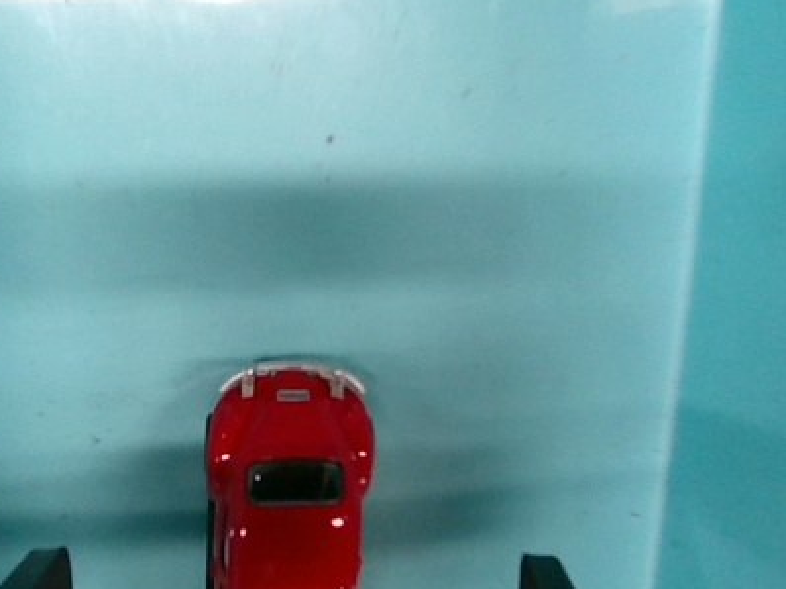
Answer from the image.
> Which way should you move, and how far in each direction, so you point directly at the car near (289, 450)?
0.4 centimetres to the left and 1.9 centimetres up in the gripper's frame.
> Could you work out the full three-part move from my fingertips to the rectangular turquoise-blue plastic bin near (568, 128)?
That's 7.2 centimetres to the right, 10.1 centimetres up and 6.1 centimetres forward.
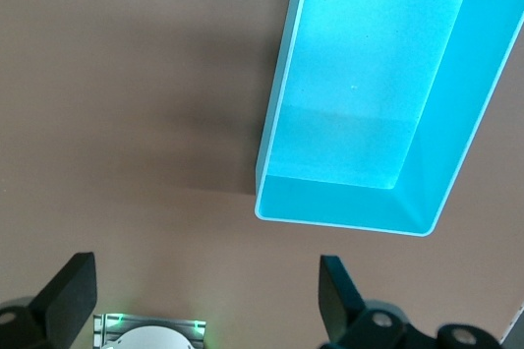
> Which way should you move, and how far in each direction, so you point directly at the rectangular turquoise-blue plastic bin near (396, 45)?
22.7 centimetres to the right and 12.7 centimetres up in the gripper's frame.
